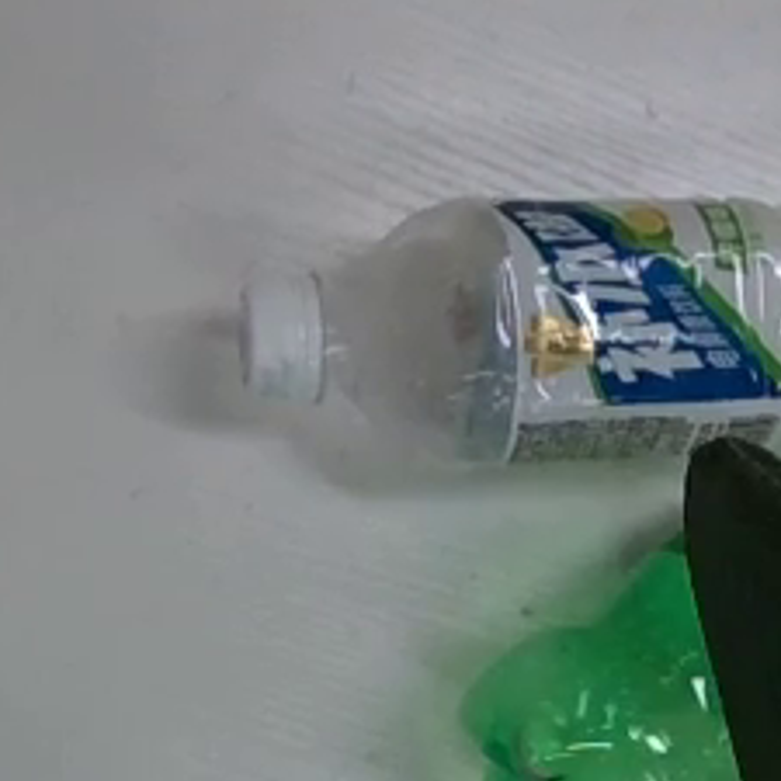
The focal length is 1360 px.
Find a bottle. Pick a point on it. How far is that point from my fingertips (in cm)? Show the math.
Where the fingertips would meet: at (272, 463), depth ≈ 14.9 cm
Bottle: at (511, 331), depth ≈ 31.0 cm
Ahead = object depth − fingertip depth = 31.0 − 14.9 = 16.1 cm
Right of the fingertips ≈ 4.8 cm
Down from the fingertips ≈ -1.2 cm
Distance = √(ahead² + right² + down²) = √(16.1² + 4.8² + (-1.2)²) = 16.8 cm
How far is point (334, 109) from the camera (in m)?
0.378
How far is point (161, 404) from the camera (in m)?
0.361
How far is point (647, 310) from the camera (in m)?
0.315
